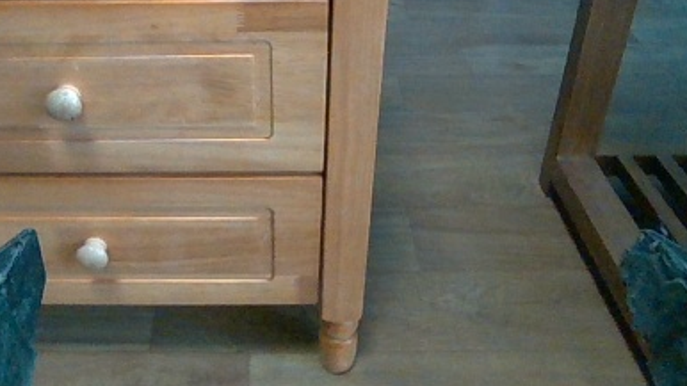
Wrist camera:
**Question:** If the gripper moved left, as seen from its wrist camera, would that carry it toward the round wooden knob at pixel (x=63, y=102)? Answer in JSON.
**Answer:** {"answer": "yes"}

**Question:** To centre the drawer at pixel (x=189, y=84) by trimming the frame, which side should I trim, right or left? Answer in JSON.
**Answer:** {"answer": "right"}

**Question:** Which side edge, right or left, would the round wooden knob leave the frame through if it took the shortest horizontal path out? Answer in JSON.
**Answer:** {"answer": "left"}

